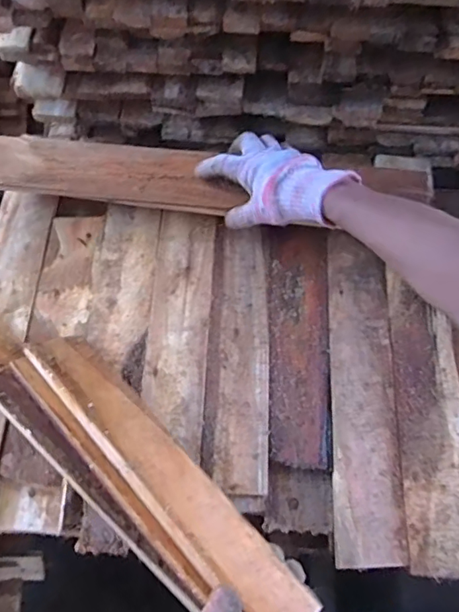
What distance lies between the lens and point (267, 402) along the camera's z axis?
56.5cm

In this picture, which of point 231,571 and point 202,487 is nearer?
point 231,571

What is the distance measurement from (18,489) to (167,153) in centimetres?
42.2

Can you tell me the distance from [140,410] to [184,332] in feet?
0.38

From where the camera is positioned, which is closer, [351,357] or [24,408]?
[24,408]

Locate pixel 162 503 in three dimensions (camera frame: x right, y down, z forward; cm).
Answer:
(-5.8, 17.1, 43.9)

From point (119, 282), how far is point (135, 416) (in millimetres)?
185

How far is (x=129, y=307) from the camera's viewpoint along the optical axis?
61.0 centimetres

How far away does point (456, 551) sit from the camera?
50.6 centimetres

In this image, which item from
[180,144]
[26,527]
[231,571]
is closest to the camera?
[231,571]

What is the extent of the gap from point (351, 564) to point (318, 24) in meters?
0.57

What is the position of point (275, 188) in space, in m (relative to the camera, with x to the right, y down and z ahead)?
(0.049, -0.124, 0.542)

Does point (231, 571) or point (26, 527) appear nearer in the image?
point (231, 571)

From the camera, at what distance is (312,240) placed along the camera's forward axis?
0.65 meters

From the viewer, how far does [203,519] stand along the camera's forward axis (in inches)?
17.48

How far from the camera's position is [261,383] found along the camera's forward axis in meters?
0.57

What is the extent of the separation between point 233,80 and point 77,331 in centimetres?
39.4

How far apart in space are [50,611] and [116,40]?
1278mm

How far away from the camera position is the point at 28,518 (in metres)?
0.53

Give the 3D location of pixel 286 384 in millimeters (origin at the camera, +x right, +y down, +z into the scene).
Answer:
(64, 89, 573)

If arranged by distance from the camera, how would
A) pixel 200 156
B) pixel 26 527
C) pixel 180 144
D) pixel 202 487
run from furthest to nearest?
pixel 180 144 → pixel 200 156 → pixel 26 527 → pixel 202 487

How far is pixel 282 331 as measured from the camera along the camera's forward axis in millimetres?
601

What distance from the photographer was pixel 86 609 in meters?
1.27
